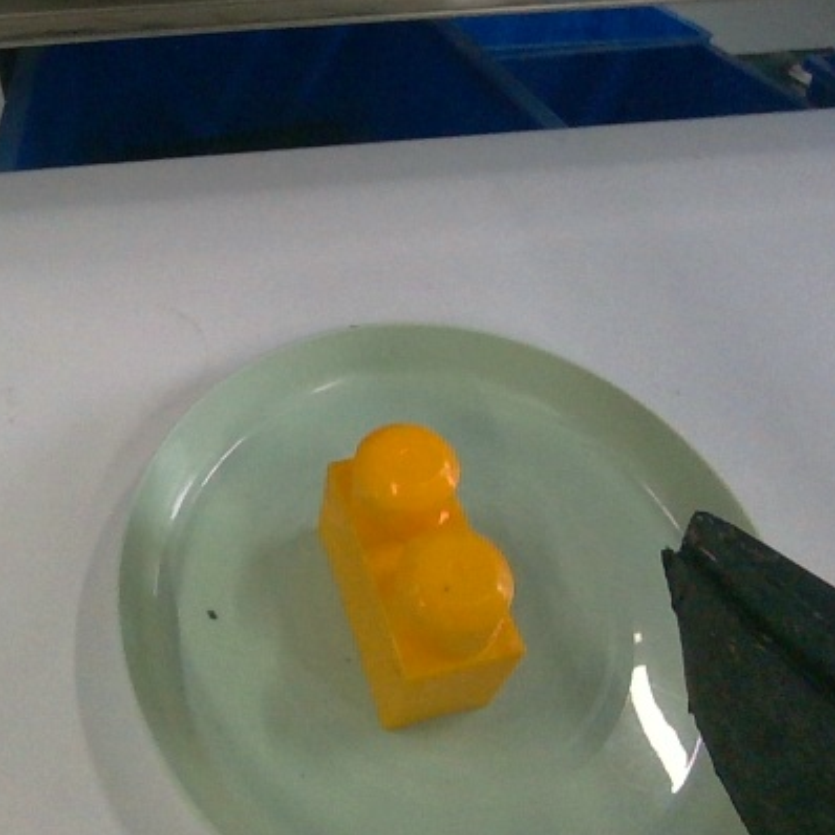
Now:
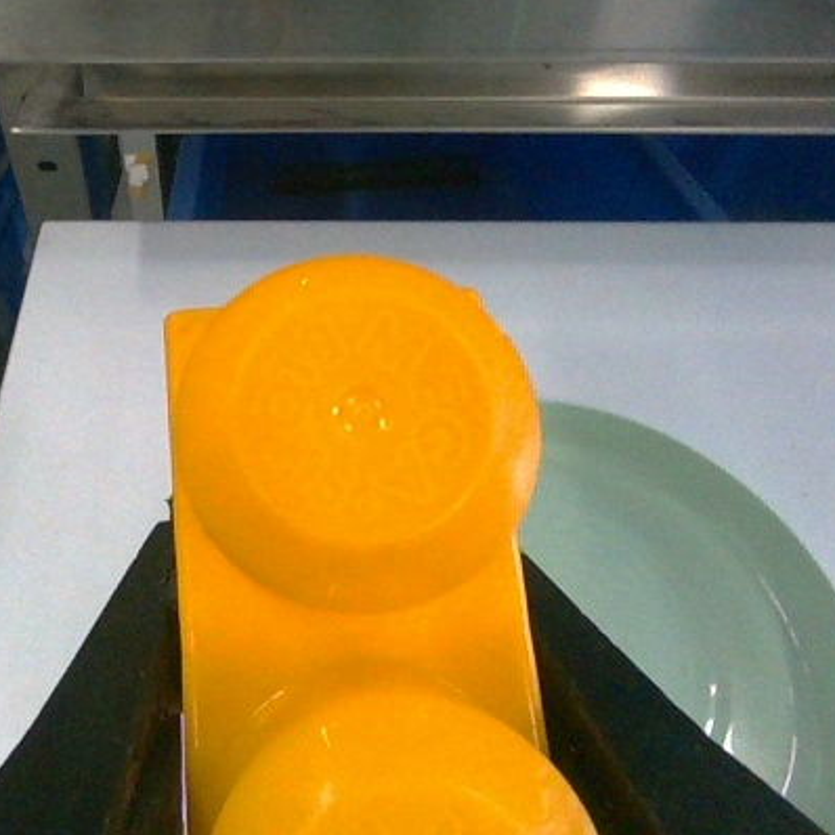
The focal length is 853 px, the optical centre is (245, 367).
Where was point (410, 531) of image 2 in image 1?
moved
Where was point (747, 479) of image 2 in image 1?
[617, 381]
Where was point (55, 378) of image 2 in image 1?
out of view
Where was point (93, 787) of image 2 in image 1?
on the gripper
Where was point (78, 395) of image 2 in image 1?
out of view
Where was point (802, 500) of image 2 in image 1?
[676, 396]
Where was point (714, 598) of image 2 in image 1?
[591, 512]
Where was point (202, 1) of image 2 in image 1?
out of view
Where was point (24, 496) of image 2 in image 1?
out of view
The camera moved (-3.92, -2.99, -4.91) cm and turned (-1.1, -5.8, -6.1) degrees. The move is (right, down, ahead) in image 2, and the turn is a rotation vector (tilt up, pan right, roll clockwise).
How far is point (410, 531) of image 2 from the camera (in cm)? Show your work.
Match in image 1: it moved, so can't triangulate
Estimated depth ≈ 6.4 cm
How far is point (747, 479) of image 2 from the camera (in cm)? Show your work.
Match in image 1: (617, 381)
Lens distortion: small
With the camera's turn undone = (617, 381) rotated by (1.1, 5.8, 6.1) degrees = (722, 411)
Disparity in y = 411 - 479 = -68 px
Pixels from centre = 411 - 367 = 44 px
Depth = (focal length × move down - pixels from centre × move ahead) / disparity = (853 × (-2.99) - 44 × (-4.91)) / (-68) = (-2550.47 - (-216.04)) / (-68) = -2334.43 / (-68) = 34.3 cm
